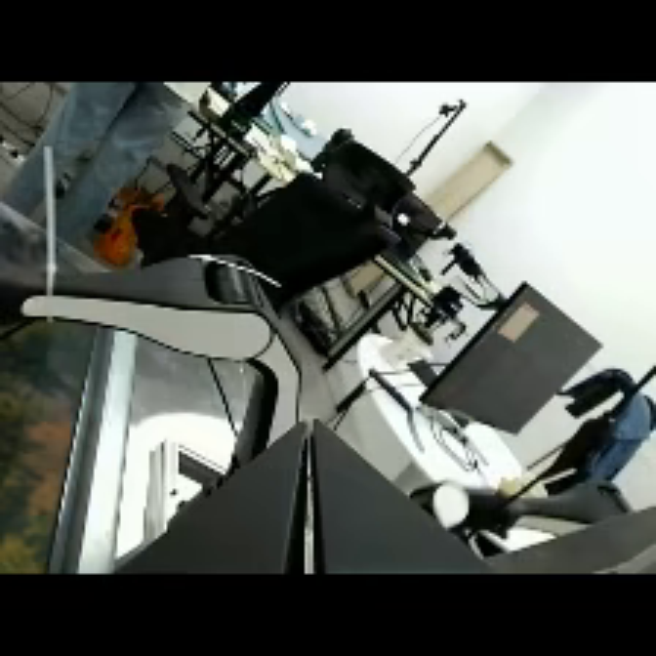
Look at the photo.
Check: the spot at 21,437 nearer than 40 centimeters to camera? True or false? false
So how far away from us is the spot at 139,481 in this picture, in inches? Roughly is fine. 35 inches
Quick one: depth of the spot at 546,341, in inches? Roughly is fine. 68 inches
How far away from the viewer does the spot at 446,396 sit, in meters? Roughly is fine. 1.65 meters
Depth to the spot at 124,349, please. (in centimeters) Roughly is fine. 108 centimeters
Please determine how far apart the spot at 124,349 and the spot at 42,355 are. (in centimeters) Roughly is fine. 16 centimeters
